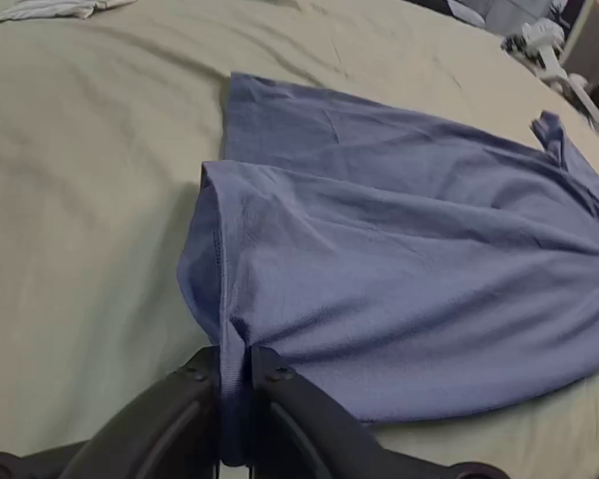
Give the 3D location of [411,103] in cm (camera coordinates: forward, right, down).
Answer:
(36.2, 13.9, -15.8)

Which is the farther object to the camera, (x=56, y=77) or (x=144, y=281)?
(x=56, y=77)

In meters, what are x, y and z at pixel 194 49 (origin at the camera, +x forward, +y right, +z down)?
(0.331, -0.118, -0.225)

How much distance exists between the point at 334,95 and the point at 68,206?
0.876 ft

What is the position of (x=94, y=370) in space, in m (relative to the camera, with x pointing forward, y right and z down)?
(0.140, -0.103, 0.071)

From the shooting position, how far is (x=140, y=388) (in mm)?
142

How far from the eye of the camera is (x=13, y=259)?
0.504 feet

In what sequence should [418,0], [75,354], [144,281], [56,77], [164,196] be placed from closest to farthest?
[75,354] → [144,281] → [164,196] → [56,77] → [418,0]

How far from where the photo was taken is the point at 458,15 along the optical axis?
1.999 meters

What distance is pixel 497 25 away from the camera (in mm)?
2489

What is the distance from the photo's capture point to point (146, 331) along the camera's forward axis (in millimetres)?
159

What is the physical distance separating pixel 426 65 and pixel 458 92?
0.246 feet

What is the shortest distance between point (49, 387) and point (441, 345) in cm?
22.3

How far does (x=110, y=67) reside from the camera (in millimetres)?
283

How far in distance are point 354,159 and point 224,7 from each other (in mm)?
392

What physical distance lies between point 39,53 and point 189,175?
0.315m

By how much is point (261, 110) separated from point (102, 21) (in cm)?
32.9

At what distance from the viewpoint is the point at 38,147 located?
0.203 metres

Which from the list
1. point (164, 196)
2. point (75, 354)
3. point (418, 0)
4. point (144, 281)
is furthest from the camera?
point (418, 0)

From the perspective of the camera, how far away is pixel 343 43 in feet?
1.407

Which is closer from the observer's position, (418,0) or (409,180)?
(409,180)

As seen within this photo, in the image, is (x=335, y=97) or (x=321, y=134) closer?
(x=321, y=134)

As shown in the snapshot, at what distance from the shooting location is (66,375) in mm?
133
